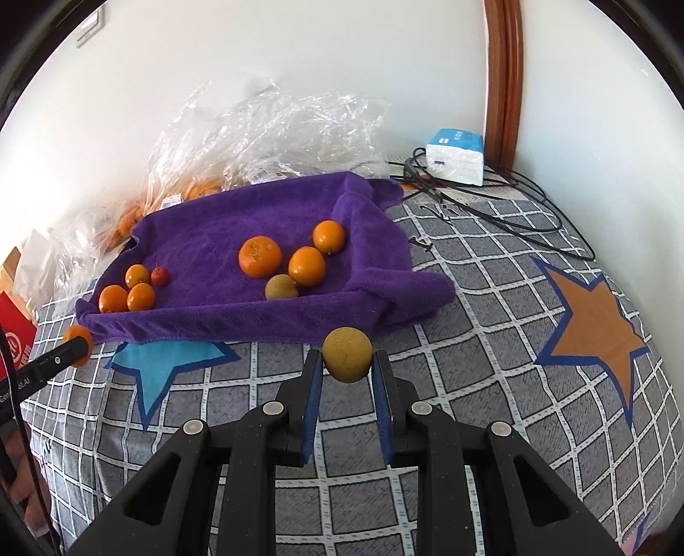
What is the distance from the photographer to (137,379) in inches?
7.03

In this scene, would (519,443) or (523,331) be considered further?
(523,331)

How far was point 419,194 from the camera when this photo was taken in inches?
12.81

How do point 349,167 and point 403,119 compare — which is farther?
point 403,119

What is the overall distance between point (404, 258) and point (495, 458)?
19.6 centimetres

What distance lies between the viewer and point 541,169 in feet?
1.183

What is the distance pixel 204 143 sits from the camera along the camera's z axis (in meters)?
0.353

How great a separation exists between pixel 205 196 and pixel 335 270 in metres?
0.237

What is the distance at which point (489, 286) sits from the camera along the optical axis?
21.0 centimetres

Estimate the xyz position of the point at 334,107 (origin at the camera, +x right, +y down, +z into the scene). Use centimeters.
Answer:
(-1.9, -26.1, 30.9)

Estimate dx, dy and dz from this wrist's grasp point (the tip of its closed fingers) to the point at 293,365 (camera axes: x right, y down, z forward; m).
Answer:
(-0.040, 0.017, 0.055)

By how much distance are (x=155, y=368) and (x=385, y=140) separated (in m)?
0.504

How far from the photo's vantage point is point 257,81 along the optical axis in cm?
32.6

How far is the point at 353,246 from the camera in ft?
0.731

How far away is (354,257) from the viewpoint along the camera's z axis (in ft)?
0.691

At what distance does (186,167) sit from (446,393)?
0.494 m

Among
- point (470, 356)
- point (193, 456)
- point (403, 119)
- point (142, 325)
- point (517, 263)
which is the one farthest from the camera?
point (403, 119)

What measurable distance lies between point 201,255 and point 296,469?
0.826 feet

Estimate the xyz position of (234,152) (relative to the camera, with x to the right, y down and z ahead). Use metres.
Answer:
(-0.192, -0.234, 0.373)

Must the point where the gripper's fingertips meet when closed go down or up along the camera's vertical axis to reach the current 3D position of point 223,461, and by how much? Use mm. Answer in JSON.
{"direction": "down", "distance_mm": 17}

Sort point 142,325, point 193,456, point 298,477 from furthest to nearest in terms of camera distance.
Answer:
point 142,325
point 298,477
point 193,456

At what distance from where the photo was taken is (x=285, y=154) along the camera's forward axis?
35.4 centimetres

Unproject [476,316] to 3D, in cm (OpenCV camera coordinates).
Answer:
(10.1, 1.9, 18.7)

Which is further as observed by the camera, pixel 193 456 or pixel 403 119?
pixel 403 119

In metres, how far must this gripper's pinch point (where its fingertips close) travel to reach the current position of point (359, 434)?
0.056

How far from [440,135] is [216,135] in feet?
1.249

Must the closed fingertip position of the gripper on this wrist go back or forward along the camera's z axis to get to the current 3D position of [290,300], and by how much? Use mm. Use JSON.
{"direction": "forward", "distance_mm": 49}
